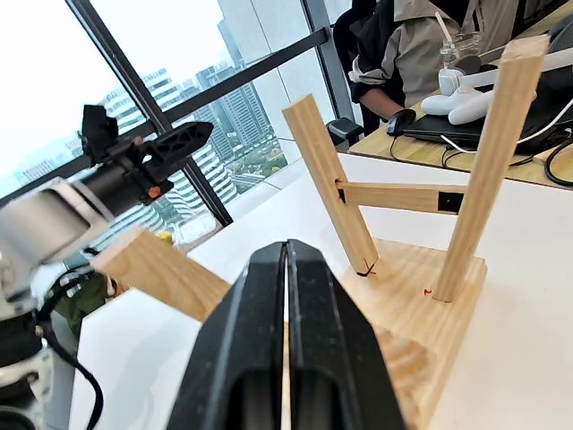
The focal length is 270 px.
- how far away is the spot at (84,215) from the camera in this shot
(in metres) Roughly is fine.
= 0.25
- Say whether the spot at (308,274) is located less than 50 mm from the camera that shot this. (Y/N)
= N
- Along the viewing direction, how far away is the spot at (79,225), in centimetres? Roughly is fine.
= 25
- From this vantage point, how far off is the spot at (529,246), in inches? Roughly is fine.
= 12
